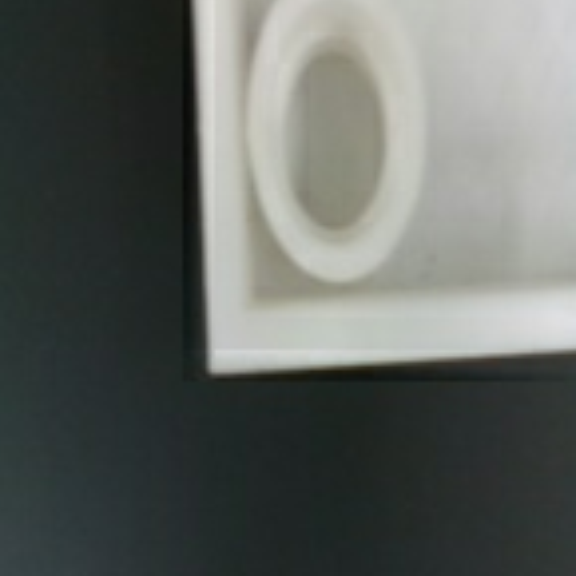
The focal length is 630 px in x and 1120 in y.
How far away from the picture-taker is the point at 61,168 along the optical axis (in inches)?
5.92

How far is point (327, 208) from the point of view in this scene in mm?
140

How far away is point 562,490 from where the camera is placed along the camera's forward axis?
147 millimetres

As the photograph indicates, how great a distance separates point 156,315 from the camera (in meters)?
0.150

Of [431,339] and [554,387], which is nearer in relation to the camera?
[431,339]

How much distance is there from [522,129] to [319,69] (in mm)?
46

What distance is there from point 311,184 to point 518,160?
0.154 ft

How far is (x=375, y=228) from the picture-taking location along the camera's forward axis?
0.381ft

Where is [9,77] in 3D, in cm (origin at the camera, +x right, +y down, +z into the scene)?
(-6.4, -2.7, 15.0)

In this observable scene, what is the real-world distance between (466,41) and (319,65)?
33 mm

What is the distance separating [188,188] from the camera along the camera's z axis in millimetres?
149

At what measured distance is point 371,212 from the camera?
0.414 feet

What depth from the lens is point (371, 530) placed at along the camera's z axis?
150mm

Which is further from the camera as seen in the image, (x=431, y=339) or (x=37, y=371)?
(x=37, y=371)

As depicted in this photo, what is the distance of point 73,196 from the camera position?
150 mm

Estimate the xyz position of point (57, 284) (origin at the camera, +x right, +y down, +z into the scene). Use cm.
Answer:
(-5.4, 0.0, 15.1)

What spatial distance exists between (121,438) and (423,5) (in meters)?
0.090

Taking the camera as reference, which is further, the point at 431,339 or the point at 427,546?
the point at 427,546

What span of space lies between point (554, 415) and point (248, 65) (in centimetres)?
8.5

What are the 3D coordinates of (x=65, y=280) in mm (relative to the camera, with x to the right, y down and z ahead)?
(-52, -1, 151)

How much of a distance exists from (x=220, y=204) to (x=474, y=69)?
0.063 meters
